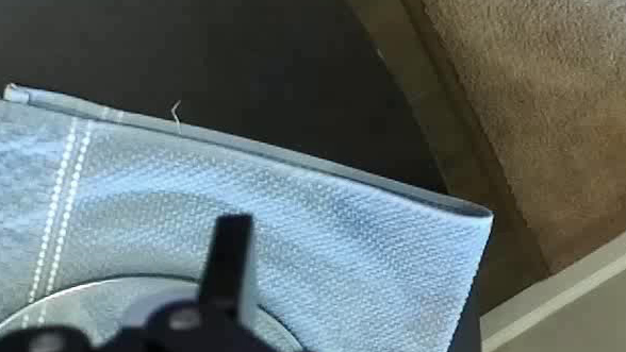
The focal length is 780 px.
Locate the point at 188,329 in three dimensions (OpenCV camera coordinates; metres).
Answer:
(-0.018, 0.022, 0.114)

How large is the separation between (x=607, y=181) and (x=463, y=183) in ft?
1.111

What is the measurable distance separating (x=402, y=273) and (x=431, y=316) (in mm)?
41

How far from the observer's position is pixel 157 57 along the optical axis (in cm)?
47.0

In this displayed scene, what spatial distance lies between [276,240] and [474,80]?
3.803 feet

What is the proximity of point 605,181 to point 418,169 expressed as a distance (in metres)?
1.329

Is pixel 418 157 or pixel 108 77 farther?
pixel 418 157

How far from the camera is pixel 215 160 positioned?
488 millimetres

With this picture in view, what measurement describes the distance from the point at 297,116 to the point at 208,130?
57 millimetres

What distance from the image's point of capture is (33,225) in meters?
0.476

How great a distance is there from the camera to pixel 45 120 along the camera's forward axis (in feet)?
1.517

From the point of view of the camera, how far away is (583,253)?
5.808 ft

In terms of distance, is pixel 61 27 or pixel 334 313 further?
pixel 334 313

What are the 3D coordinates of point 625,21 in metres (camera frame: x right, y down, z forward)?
(0.648, -0.320, 1.610)

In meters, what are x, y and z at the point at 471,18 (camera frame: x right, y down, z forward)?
(0.315, -0.314, 1.549)

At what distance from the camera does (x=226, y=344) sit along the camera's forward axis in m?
0.111

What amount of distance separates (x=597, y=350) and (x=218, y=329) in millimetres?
1564

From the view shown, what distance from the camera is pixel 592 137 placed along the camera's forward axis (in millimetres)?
1684

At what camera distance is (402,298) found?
1.777 ft

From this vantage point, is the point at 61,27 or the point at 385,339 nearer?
the point at 61,27

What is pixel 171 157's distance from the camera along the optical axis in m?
0.483
